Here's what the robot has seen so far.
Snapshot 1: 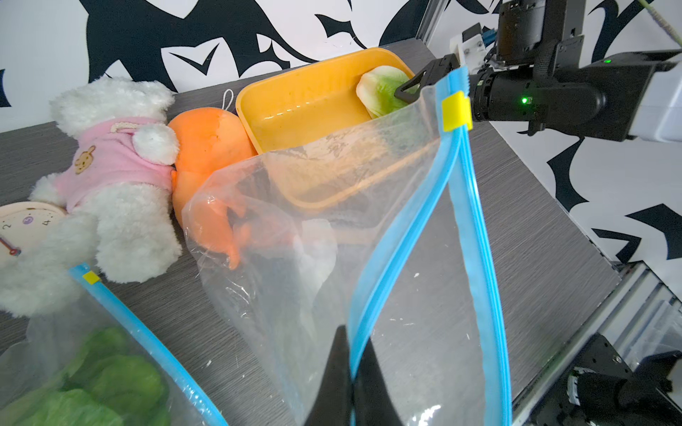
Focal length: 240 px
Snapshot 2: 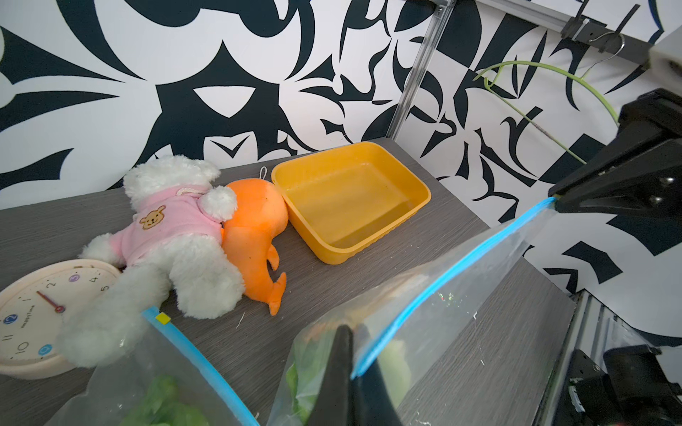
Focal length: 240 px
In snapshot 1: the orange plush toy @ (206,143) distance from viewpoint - 13 inches
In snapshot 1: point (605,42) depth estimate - 16 inches
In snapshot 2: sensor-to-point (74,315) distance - 10 inches
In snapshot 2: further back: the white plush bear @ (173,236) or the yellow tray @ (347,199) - The yellow tray
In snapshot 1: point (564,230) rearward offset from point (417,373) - 6 inches
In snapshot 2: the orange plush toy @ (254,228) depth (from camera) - 15 inches
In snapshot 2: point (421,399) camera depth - 14 inches
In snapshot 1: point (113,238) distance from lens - 10 inches
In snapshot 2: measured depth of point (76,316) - 9 inches
